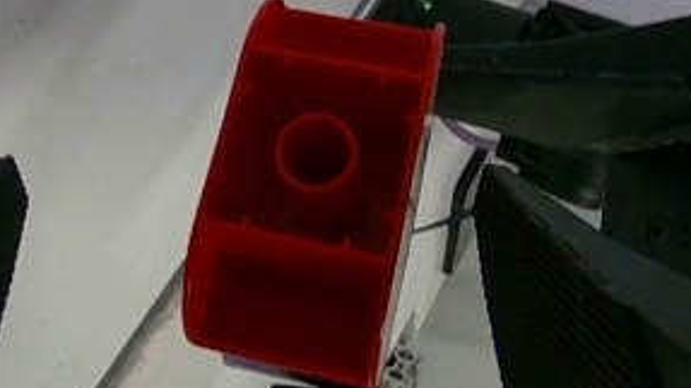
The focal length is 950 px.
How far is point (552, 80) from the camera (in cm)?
18.2
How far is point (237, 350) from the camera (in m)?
0.150
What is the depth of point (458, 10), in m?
0.463
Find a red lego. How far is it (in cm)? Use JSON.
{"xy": [309, 201], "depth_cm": 14.6}
